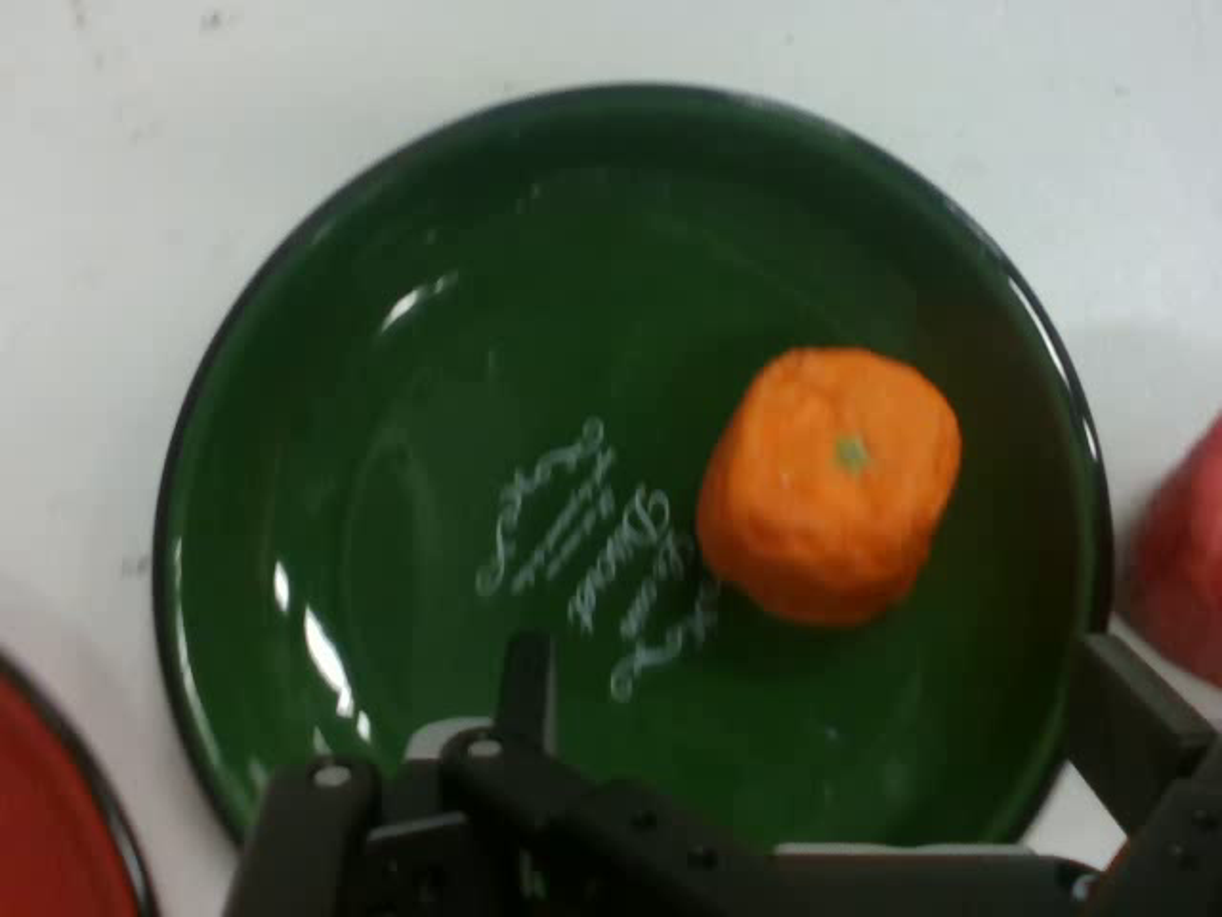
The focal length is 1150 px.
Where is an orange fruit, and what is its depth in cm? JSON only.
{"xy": [833, 486], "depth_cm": 24.6}
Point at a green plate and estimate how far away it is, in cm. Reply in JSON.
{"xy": [382, 383], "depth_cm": 31.1}
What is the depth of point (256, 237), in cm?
33.7
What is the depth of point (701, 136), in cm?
29.9
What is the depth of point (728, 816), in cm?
27.8
